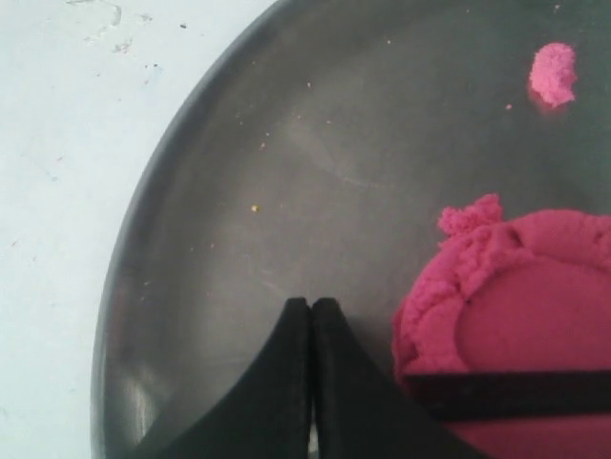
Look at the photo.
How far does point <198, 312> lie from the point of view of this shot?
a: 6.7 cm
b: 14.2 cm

b

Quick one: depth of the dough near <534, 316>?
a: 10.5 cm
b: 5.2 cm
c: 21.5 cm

a

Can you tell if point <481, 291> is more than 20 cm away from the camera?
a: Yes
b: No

b

